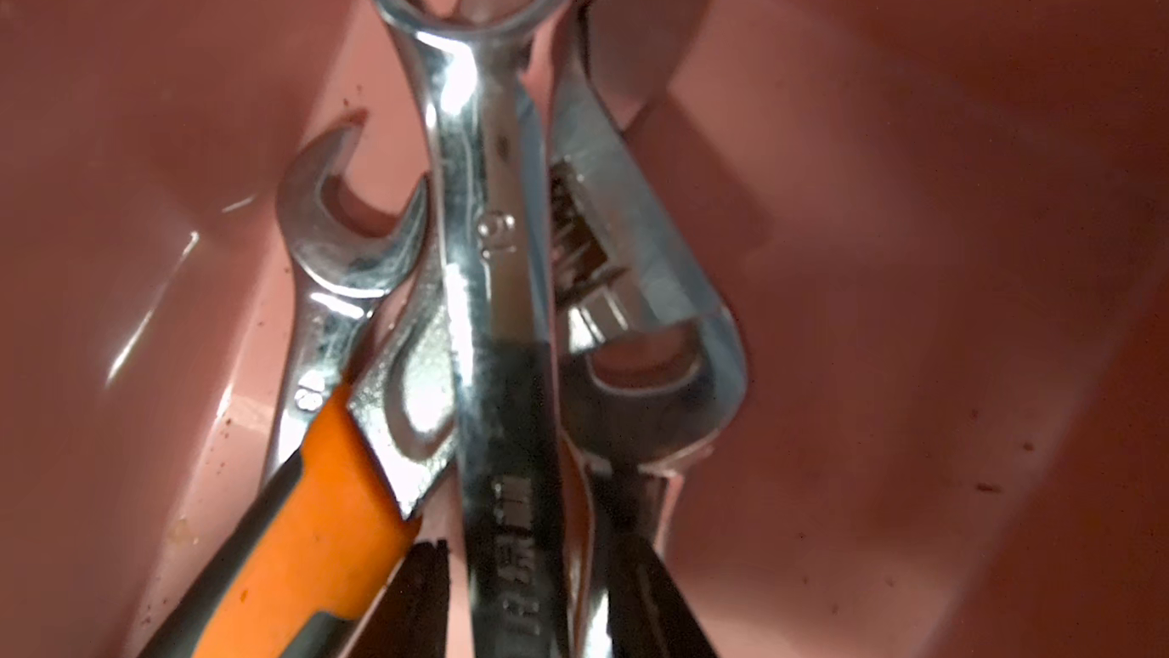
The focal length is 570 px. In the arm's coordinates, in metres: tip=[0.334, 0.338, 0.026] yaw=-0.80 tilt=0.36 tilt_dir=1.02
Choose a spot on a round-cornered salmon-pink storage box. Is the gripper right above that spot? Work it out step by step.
Round-cornered salmon-pink storage box: pixel (991, 156)
Going straight down, the gripper lands at: (522, 576)
Gap right in the picture ≈ 0.073 m
Gap up in the picture ≈ 0.065 m
Picture right, in the arm's axes = (cos(yaw), sin(yaw)) = (cos(-0.80), sin(-0.80)) = (0.697, -0.717)
Picture up, in the arm's axes = (-sin(yaw), cos(yaw)) = (0.717, 0.697)
Move = gap right × picture right + gap up × picture up = 0.073 × (0.697, -0.717) + 0.065 × (0.717, 0.697) = (0.097, -0.007) m
Goal = tip + move = (0.334, 0.338) + (0.097, -0.007) = (0.431, 0.331) m
Length of the move = √(0.097² + (-0.007)²) = 0.097 m
Lined up (within 0.02 m)? 0.097 ≥ 0.02, so no
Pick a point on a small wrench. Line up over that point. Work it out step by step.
Small wrench: pixel (352, 269)
Going straight down, the gripper lands at: (522, 576)
Gap right in the picture ≈ -0.028 m
Gap up in the picture ≈ 0.047 m
Picture right, in the arm's axes = (cos(yaw), sin(yaw)) = (cos(-0.80), sin(-0.80)) = (0.697, -0.717)
Picture up, in the arm's axes = (-sin(yaw), cos(yaw)) = (0.717, 0.697)
Move = gap right × picture right + gap up × picture up = -0.028 × (0.697, -0.717) + 0.047 × (0.717, 0.697) = (0.014, 0.053) m
Goal = tip + move = (0.334, 0.338) + (0.014, 0.053) = (0.348, 0.391) m
Length of the move = √(0.014² + 0.053²) = 0.055 m
Lined up to begin with (within 0.02 m)? 0.055 ≥ 0.02, so no
